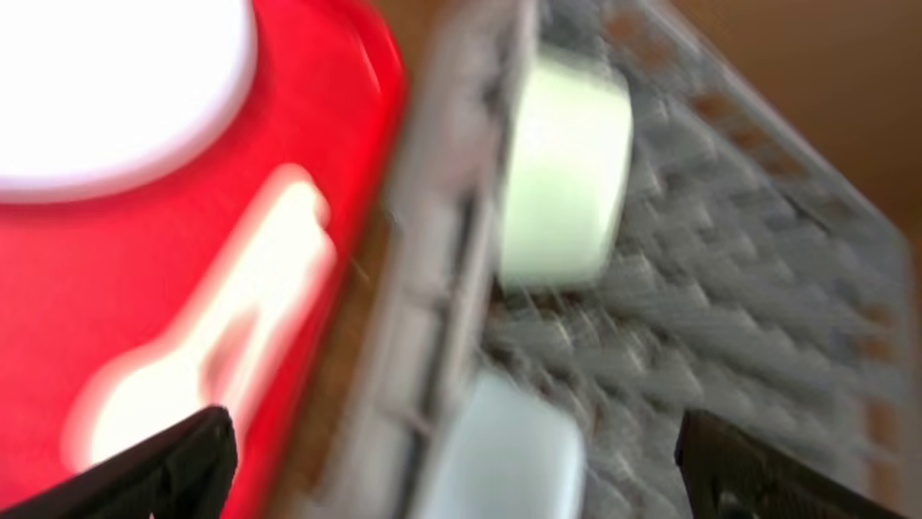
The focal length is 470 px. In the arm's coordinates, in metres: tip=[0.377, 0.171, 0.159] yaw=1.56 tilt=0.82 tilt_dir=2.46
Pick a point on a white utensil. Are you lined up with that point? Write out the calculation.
White utensil: pixel (248, 307)
Spot straight below the gripper: (279, 379)
Offset right in the picture ≈ -0.016 m
Offset up in the picture ≈ 0.033 m
Picture right, in the arm's axes = (cos(yaw), sin(yaw)) = (cos(1.56), sin(1.56)) = (0.011, 1.000)
Picture up, in the arm's axes = (-sin(yaw), cos(yaw)) = (-1.000, 0.011)
Move = offset right × picture right + offset up × picture up = -0.016 × (0.011, 1.000) + 0.033 × (-1.000, 0.011) = (-0.033, -0.016) m
New position = tip + move = (0.377, 0.171) + (-0.033, -0.016) = (0.344, 0.155) m
Distance to move = √((-0.033)² + (-0.016)²) = 0.037 m
Lined up (within 0.02 m)? 0.037 ≥ 0.02, so no
